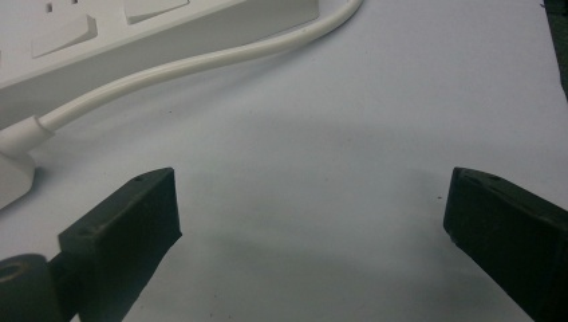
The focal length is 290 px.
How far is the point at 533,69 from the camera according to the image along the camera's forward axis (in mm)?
135

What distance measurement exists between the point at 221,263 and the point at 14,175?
0.305 ft

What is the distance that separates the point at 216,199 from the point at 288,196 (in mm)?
30

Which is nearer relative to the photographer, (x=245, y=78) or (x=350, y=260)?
(x=350, y=260)

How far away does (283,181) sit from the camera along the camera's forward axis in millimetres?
121

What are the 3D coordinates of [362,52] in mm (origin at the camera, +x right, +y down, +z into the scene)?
(40, -54, 147)

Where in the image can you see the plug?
(14, 177)

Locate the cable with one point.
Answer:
[201, 63]

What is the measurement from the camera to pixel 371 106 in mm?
133

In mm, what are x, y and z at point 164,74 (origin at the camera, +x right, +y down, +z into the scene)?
(-52, -37, 125)

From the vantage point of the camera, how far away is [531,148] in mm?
119

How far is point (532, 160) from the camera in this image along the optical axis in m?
0.117

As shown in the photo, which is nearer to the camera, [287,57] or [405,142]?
[405,142]

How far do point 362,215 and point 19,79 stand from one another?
156 mm

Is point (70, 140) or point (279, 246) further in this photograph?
point (70, 140)

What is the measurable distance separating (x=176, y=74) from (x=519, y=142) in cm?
14.8

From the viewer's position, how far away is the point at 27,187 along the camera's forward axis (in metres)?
0.122

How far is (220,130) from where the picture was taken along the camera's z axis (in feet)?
0.440

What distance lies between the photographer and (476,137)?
0.123 metres
